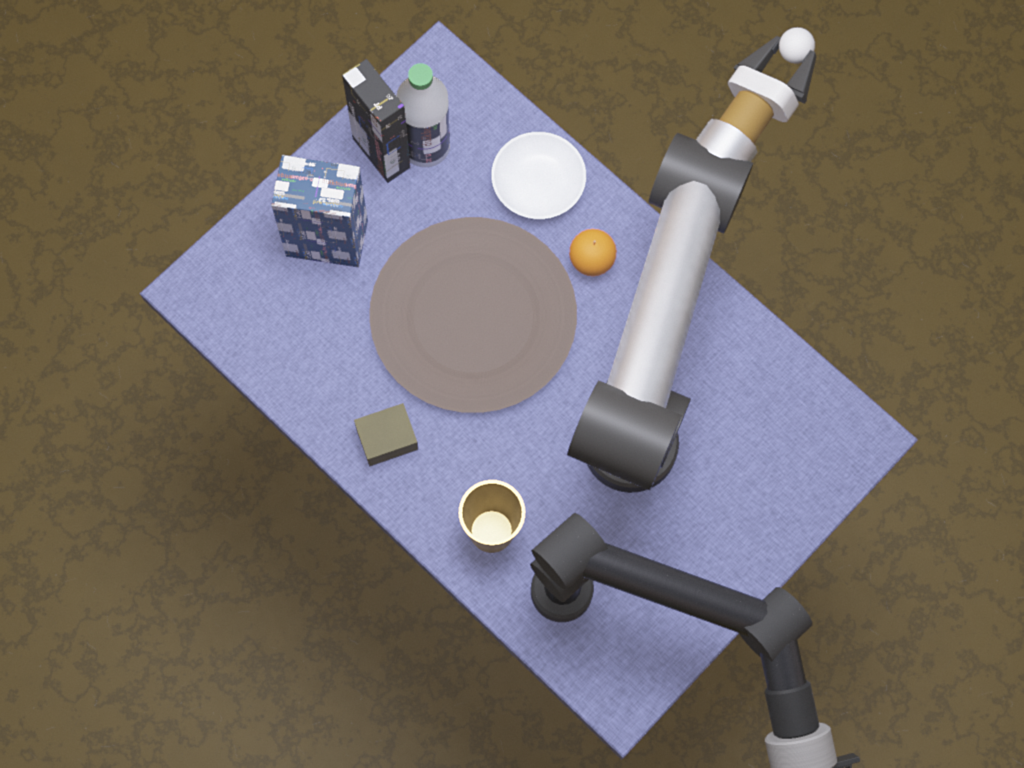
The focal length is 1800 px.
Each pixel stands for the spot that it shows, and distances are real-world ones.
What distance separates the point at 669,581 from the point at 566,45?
1698mm

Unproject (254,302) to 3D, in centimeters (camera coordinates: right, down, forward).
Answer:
(-33.4, -10.6, 233.8)

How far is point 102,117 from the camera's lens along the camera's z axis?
339.4 cm

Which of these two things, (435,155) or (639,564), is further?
(435,155)

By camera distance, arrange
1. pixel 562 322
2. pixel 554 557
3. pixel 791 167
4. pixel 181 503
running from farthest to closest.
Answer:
pixel 791 167 > pixel 181 503 > pixel 562 322 > pixel 554 557

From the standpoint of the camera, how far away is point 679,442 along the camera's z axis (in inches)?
90.12

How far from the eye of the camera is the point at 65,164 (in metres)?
3.364

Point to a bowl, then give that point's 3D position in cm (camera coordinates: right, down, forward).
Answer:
(538,175), at (3.5, -27.7, 239.3)

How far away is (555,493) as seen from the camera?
7.437 ft

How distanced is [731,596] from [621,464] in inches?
8.18

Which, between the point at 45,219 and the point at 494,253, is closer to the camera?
the point at 494,253

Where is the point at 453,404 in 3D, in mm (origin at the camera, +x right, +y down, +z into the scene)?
(-74, 26, 2285)

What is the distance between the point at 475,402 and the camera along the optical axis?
2287mm

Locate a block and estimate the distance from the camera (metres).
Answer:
[386,434], 2.248 metres

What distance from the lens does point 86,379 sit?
10.624 feet

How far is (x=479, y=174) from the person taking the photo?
2.396 meters

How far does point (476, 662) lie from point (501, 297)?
3.150 feet

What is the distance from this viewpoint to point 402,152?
2336mm

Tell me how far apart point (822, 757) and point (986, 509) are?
1.296m
